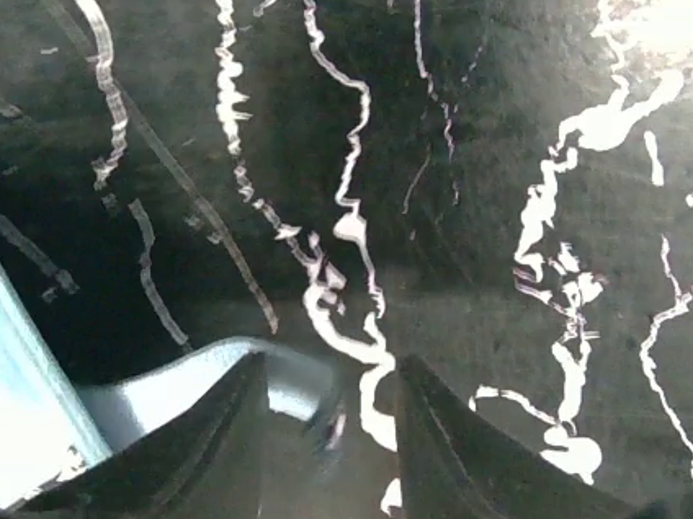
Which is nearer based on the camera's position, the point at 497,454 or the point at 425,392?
the point at 497,454

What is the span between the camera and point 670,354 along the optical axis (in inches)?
6.51

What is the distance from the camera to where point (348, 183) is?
0.501 feet

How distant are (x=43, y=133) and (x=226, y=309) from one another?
0.060 m

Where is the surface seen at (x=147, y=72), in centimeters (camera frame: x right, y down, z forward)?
(-4.1, -3.8, 14.6)

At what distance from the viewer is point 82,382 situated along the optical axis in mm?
204

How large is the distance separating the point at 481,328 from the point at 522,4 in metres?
0.076

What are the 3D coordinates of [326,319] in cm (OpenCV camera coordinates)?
(-0.5, 1.5, 17.7)

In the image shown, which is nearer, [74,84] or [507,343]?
[74,84]

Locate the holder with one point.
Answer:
[183, 385]

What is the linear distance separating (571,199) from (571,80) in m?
0.026

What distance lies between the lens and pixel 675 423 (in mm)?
178

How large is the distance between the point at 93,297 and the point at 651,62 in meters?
0.143

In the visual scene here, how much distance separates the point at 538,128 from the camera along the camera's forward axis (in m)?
0.138

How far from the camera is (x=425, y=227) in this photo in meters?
0.156

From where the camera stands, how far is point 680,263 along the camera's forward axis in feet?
0.493

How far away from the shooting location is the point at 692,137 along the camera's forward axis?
0.134 metres

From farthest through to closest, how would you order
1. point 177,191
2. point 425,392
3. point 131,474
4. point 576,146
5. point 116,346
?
point 116,346
point 177,191
point 576,146
point 425,392
point 131,474
